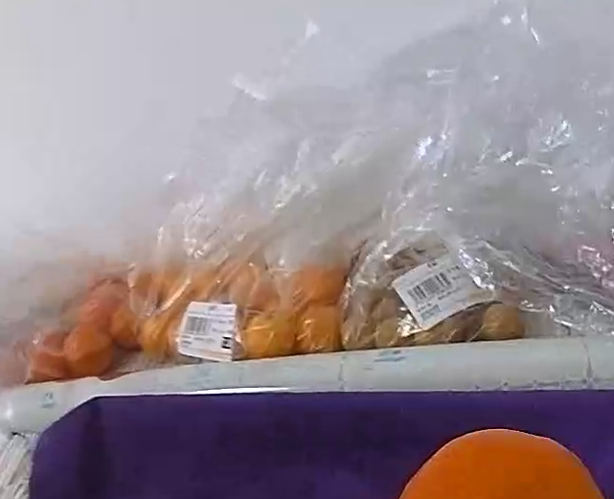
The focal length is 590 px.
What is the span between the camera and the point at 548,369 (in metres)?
0.25

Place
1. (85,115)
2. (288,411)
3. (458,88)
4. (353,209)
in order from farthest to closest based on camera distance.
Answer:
1. (85,115)
2. (353,209)
3. (458,88)
4. (288,411)

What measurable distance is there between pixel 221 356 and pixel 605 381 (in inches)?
9.26

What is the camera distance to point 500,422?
23.5cm

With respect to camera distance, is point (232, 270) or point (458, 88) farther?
point (232, 270)

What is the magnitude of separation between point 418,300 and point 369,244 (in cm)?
5.8

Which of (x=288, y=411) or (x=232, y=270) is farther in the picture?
(x=232, y=270)

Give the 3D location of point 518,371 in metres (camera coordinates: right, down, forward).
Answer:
(0.098, 0.056, 0.257)

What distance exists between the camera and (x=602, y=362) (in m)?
0.24

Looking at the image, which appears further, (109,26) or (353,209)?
(109,26)

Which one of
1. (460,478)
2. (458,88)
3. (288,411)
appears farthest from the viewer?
(458,88)

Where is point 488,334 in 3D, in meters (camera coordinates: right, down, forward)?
(0.098, 0.045, 0.305)

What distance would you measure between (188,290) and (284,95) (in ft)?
0.49

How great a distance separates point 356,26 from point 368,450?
0.880 feet

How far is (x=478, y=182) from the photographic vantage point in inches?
12.97

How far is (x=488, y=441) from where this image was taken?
10.2cm

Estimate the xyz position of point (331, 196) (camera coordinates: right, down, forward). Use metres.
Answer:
(0.016, -0.035, 0.393)

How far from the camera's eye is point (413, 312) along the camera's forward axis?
0.32m

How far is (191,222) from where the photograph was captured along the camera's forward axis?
441 millimetres

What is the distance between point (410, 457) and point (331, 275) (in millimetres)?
153

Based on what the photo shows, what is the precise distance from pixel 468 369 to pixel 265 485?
0.12 metres

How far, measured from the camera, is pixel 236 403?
0.30 m

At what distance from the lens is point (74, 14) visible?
0.43m
